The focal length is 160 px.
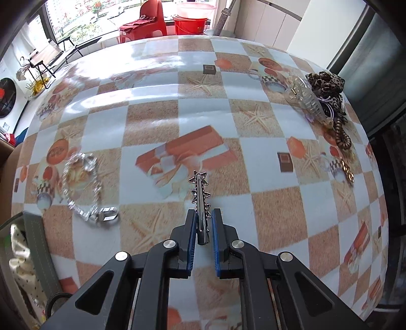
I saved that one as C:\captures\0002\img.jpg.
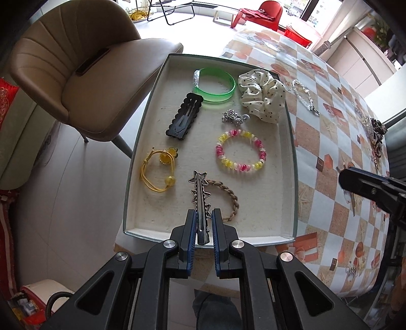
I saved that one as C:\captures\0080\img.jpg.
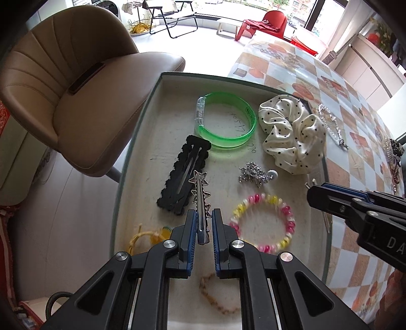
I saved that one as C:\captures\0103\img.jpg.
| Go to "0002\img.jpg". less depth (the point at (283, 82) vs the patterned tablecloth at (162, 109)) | The patterned tablecloth at (162, 109). |
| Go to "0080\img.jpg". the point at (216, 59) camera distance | 0.228 metres. |
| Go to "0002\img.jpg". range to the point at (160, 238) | 0.132 metres. |
